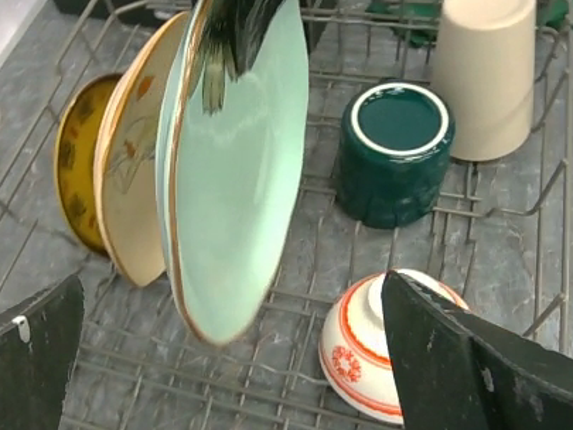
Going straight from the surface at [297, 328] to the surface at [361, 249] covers 3 inches.
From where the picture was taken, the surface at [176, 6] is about 23 inches away.
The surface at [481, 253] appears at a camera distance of 18 inches.
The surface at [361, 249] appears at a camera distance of 19 inches.
